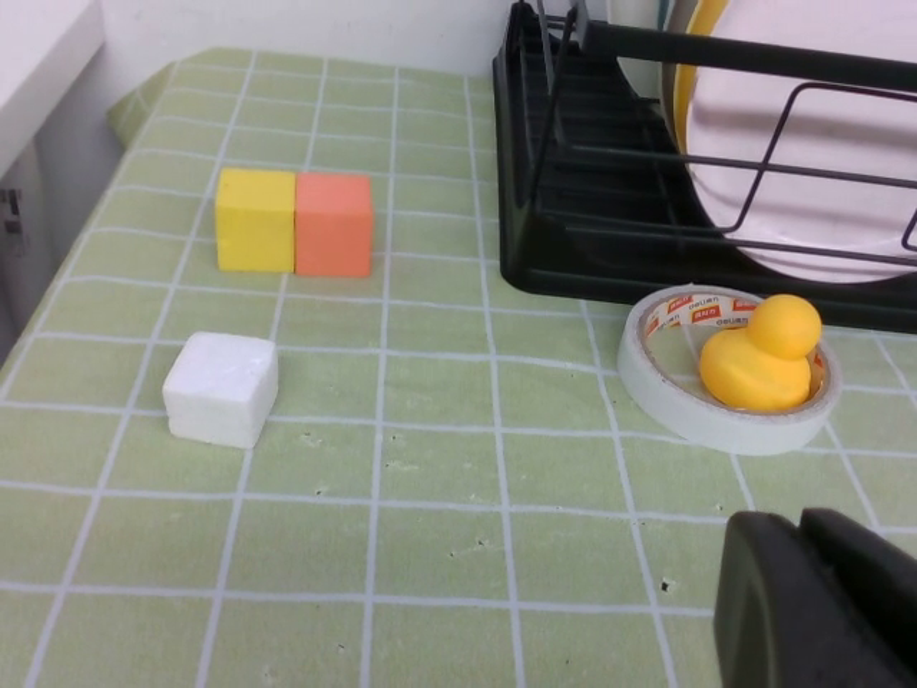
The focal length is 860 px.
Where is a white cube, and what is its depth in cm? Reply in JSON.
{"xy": [221, 383], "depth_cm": 29.2}
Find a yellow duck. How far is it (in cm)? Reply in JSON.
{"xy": [755, 369], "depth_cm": 33.5}
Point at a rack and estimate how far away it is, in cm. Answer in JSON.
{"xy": [645, 244], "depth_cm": 38.4}
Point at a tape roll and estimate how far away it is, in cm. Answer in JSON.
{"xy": [692, 414], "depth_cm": 32.4}
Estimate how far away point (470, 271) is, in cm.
40.3
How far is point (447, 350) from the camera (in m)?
0.36
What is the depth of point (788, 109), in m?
0.36
